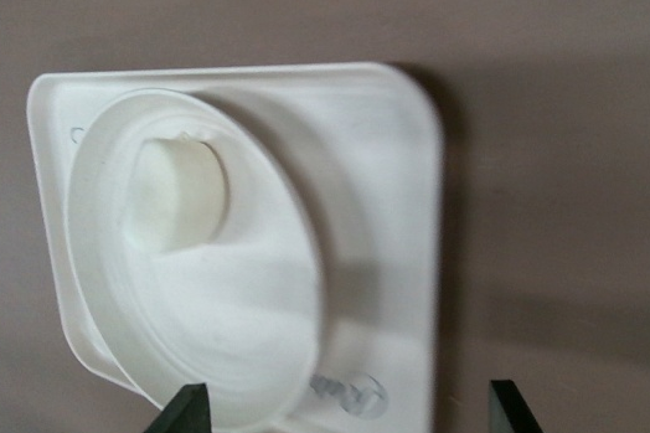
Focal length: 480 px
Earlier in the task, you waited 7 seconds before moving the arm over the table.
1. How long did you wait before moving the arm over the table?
I waited 7 seconds before moving the arm.
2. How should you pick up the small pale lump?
Grip it gently from its sides, using only light pressure in case it is soft.
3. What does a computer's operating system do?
It manages the computer's hardware and lets other programs run on it.
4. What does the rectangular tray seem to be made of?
It seems to be made of smooth, hard plastic.
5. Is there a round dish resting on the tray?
Yes, there is.
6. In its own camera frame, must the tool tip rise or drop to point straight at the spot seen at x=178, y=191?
up
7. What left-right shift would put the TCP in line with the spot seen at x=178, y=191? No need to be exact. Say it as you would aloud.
four inches to the left
